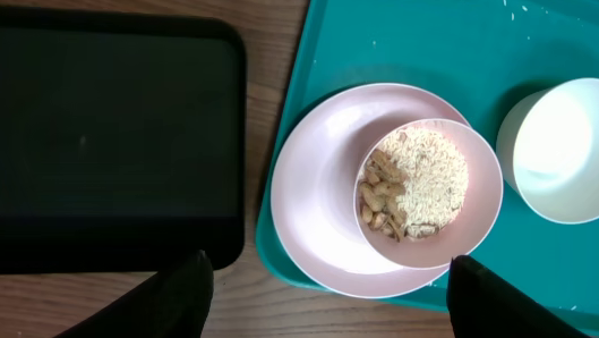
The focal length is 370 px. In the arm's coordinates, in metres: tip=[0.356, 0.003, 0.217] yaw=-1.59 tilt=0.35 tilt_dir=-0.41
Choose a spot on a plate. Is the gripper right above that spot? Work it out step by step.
Plate: pixel (334, 136)
Going straight down, the gripper lands at: (295, 149)
Gap right in the image ≈ 0.033 m
Gap up in the image ≈ 0.009 m
Image right, in the arm's axes = (cos(yaw), sin(yaw)) = (cos(-1.59), sin(-1.59)) = (-0.019, -1.000)
Image up, in the arm's axes = (-sin(yaw), cos(yaw)) = (1.000, -0.019)
Move = gap right × image right + gap up × image up = 0.033 × (-0.019, -1.000) + 0.009 × (1.000, -0.019) = (0.008, -0.033) m
Target = tip + move = (0.356, 0.003) + (0.008, -0.033) = (0.364, -0.030) m
Distance to move = √(0.008² + (-0.033)²) = 0.034 m
Lined up (within 0.02 m)? 0.034 ≥ 0.02, so no
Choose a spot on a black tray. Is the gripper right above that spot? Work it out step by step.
Black tray: pixel (108, 92)
Going straight down, the gripper lands at: (295, 149)
Gap right in the image ≈ -0.145 m
Gap up in the image ≈ 0.044 m
Image right, in the arm's axes = (cos(yaw), sin(yaw)) = (cos(-1.59), sin(-1.59)) = (-0.019, -1.000)
Image up, in the arm's axes = (-sin(yaw), cos(yaw)) = (1.000, -0.019)
Move = gap right × image right + gap up × image up = -0.145 × (-0.019, -1.000) + 0.044 × (1.000, -0.019) = (0.047, 0.144) m
Target = tip + move = (0.356, 0.003) + (0.047, 0.144) = (0.403, 0.147) m
Distance to move = √(0.047² + 0.144²) = 0.151 m
Lined up (within 0.02 m)? 0.151 ≥ 0.02, so no
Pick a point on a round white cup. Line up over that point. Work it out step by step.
Round white cup: pixel (573, 131)
Going straight down, the gripper lands at: (295, 149)
Gap right in the image ≈ 0.254 m
Gap up in the image ≈ 0.012 m
Image right, in the arm's axes = (cos(yaw), sin(yaw)) = (cos(-1.59), sin(-1.59)) = (-0.019, -1.000)
Image up, in the arm's axes = (-sin(yaw), cos(yaw)) = (1.000, -0.019)
Move = gap right × image right + gap up × image up = 0.254 × (-0.019, -1.000) + 0.012 × (1.000, -0.019) = (0.007, -0.254) m
Target = tip + move = (0.356, 0.003) + (0.007, -0.254) = (0.363, -0.251) m
Distance to move = √(0.007² + (-0.254)²) = 0.254 m
Lined up before the move (within 0.02 m)? 0.254 ≥ 0.02, so no
